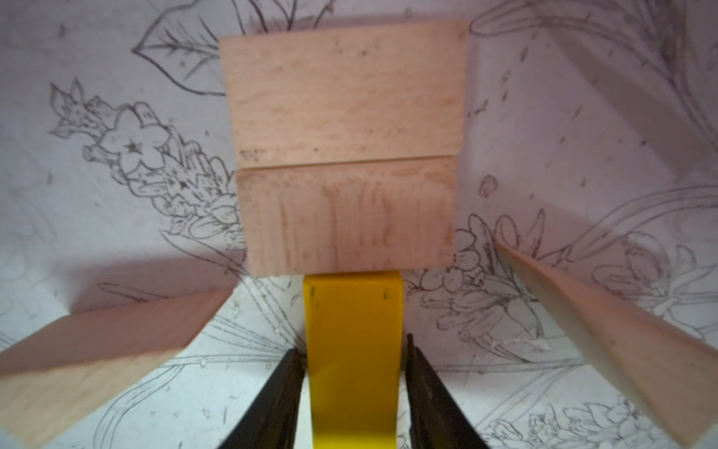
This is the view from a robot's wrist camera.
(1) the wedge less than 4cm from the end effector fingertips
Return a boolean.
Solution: False
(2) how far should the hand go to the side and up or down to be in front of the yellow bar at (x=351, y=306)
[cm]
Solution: It needs 0.1cm left and 3.2cm up.
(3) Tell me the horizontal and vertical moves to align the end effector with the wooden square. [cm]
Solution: You'd go 0.2cm left and 7.4cm up.
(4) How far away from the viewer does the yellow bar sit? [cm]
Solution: 7.6cm.
